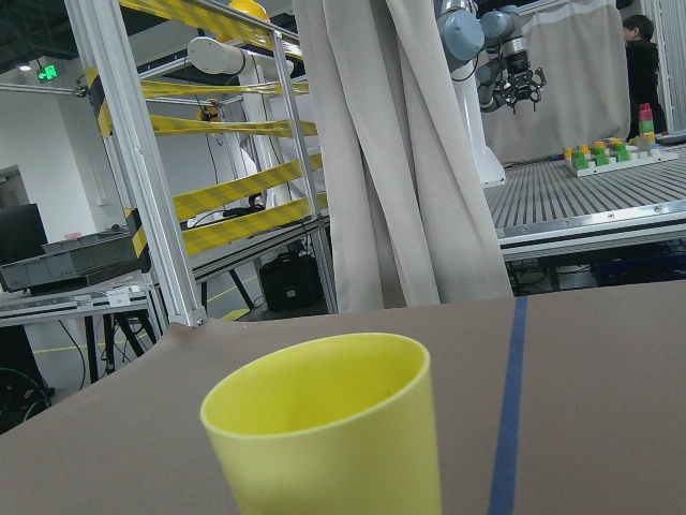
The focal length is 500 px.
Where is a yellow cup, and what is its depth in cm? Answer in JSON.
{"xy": [319, 428], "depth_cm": 13.1}
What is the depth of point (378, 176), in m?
1.02
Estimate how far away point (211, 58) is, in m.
2.17
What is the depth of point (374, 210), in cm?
107.3
